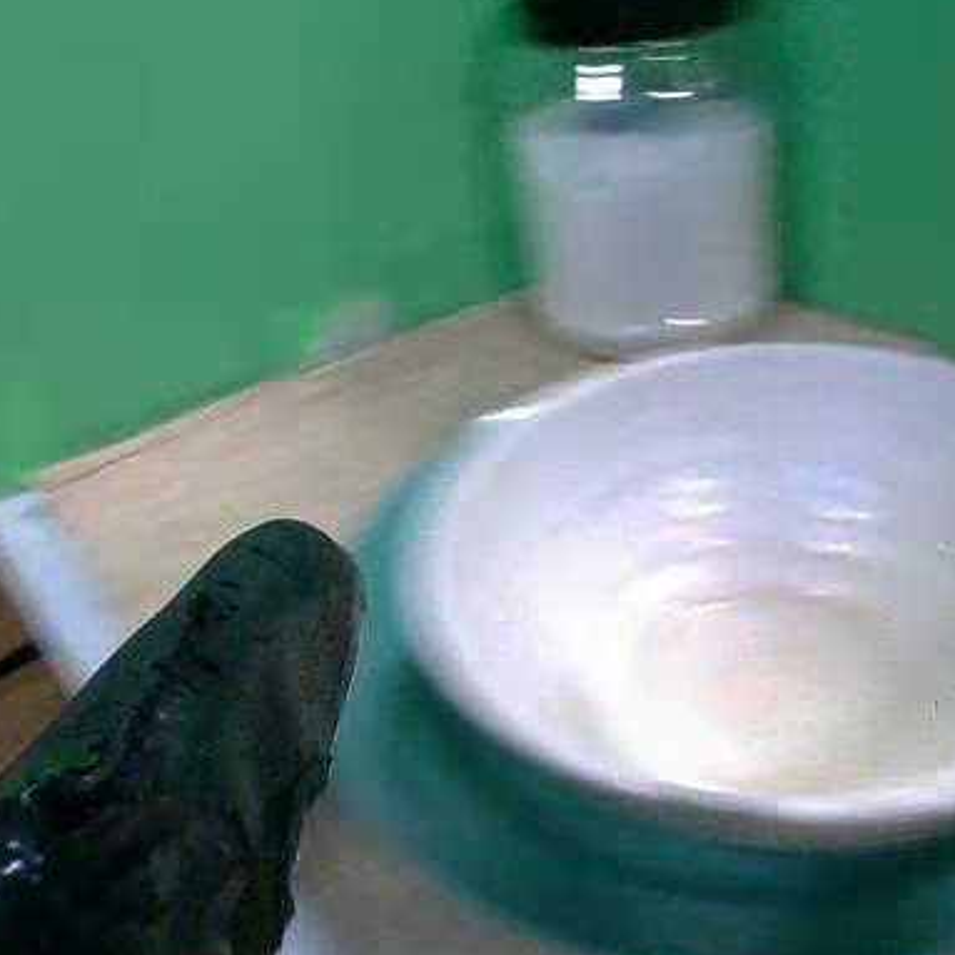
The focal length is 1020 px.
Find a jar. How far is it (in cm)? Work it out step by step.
Location: (644, 140)
Endpoints: (515, 160), (770, 129)
Apparent size = √((770 − 515)² + (160 − 129)²) = 257 px
True size ≈ 10.0 cm
Distance from the camera = focal length × true size ÷ apparent size = 1020 × 10.0 ÷ 257 = 39.7 cm
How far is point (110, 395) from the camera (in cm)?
39.3
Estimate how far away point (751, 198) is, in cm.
39.8
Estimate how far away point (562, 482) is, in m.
0.256
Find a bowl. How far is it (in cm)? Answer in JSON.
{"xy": [704, 582], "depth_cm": 26.2}
